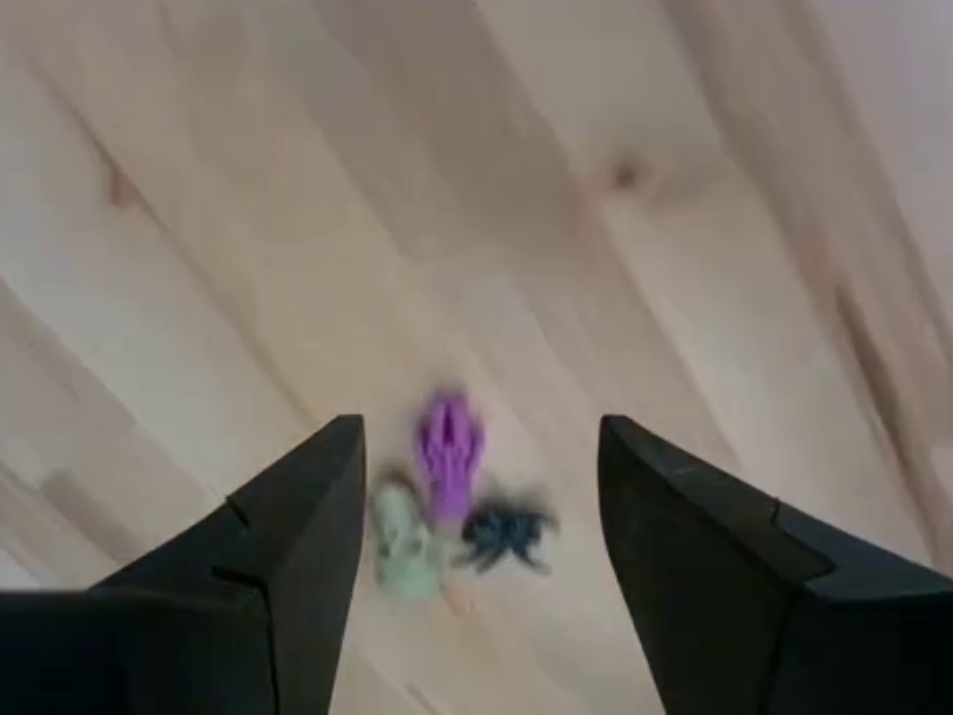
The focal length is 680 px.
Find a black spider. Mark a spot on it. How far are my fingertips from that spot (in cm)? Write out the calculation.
Where the fingertips would meet: pixel (497, 456), depth ≈ 10.9 cm
Black spider: pixel (506, 526), depth ≈ 19.1 cm
Ahead = object depth − fingertip depth = 19.1 − 10.9 = 8.2 cm
Right of the fingertips ≈ 1.1 cm
Down from the fingertips ≈ 3.4 cm
Total distance = √(ahead² + right² + down²) = √(8.2² + 1.1² + 3.4²) = 8.9 cm
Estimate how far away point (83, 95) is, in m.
0.151
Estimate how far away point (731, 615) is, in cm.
7.0
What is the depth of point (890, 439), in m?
0.175
